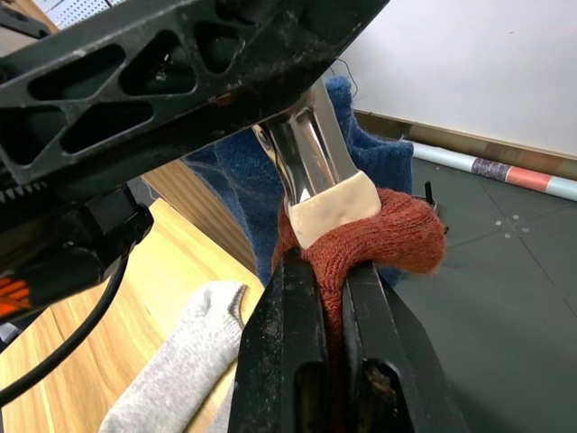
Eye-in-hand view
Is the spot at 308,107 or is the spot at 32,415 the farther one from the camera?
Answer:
The spot at 32,415.
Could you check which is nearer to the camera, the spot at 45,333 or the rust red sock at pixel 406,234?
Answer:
The rust red sock at pixel 406,234.
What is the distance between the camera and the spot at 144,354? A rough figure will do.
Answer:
14 inches.
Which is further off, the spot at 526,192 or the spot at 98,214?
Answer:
The spot at 526,192.
